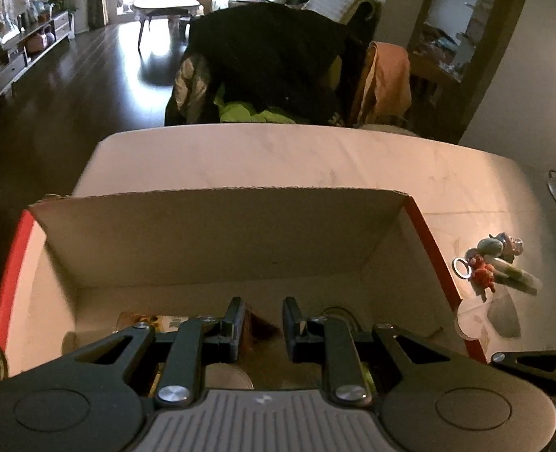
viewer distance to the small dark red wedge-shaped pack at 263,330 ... 24 centimeters
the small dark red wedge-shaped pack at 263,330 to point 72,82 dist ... 287 centimeters
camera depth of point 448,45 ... 287 centimeters
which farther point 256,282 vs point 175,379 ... point 256,282
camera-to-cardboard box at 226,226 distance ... 21 centimeters
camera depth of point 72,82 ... 200 centimeters
